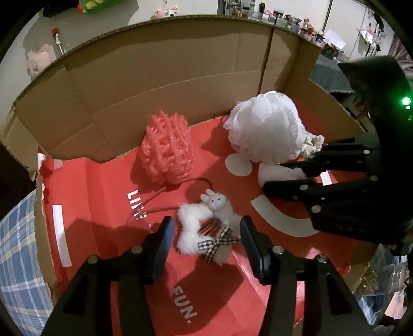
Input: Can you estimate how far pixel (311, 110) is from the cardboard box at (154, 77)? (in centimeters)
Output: 22.1
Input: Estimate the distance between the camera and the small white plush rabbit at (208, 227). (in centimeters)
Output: 12.7
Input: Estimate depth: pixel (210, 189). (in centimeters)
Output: 14.1
